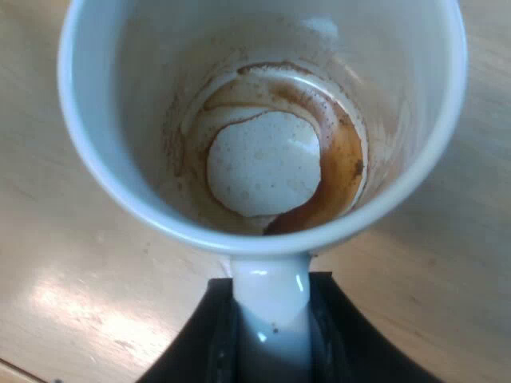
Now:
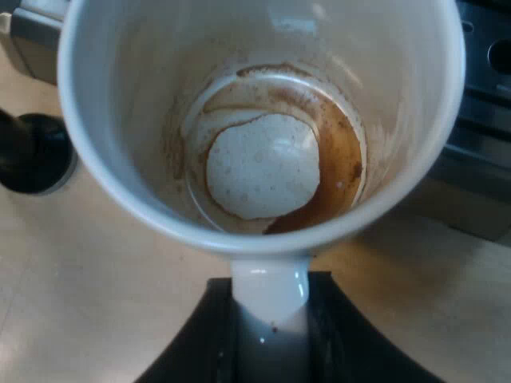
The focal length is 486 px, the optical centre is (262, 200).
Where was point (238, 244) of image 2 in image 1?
moved
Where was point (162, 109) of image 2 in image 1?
moved
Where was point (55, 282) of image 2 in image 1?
[35, 65]
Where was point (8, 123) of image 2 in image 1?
out of view
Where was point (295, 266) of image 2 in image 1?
moved
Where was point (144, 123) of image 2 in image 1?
moved
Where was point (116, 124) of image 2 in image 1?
moved
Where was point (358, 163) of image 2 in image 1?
moved
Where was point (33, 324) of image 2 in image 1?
[18, 96]
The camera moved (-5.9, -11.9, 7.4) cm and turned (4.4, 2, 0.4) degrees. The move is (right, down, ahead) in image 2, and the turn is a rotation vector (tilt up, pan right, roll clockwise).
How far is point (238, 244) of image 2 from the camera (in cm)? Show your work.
Same point in image 1: it moved, so can't triangulate
Depth ≈ 9.1 cm
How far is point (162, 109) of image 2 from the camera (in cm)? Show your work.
Same point in image 1: it moved, so can't triangulate
Depth ≈ 14.4 cm
